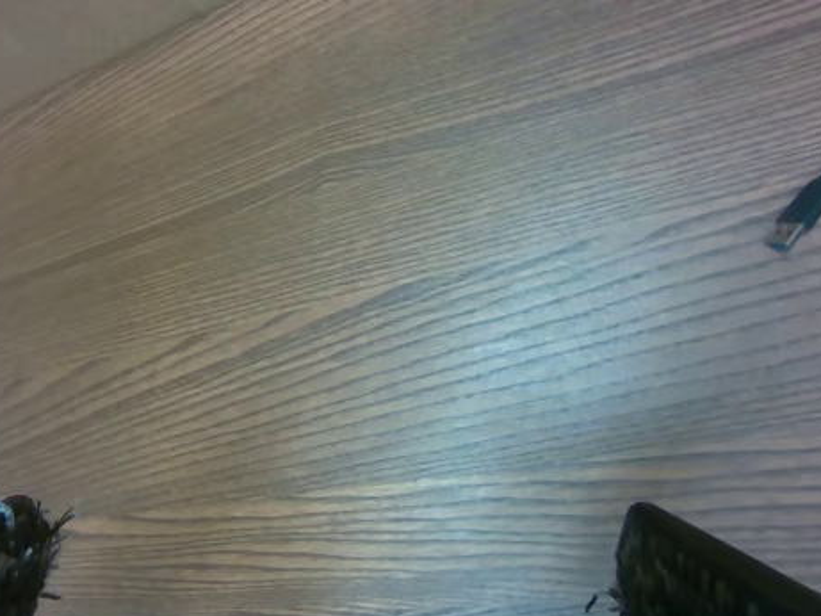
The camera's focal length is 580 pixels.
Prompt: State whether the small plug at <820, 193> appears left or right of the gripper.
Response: right

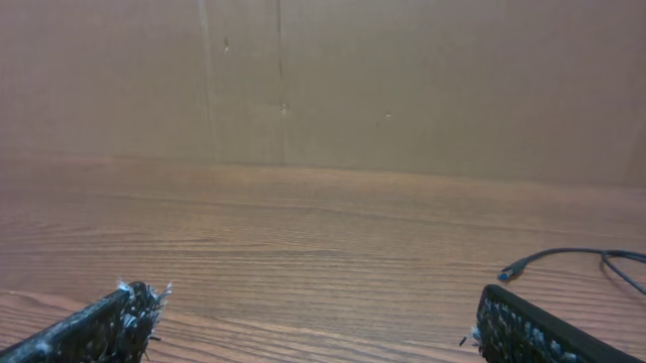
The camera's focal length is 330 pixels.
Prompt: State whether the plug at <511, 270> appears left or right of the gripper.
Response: right

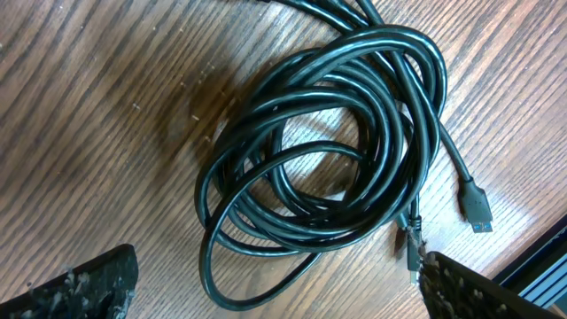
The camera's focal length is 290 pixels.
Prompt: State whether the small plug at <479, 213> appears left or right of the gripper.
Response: right

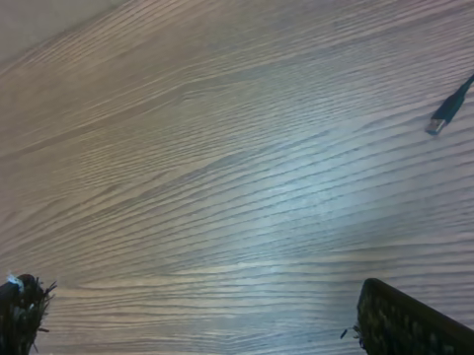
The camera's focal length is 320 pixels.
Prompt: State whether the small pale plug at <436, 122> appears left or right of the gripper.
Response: right

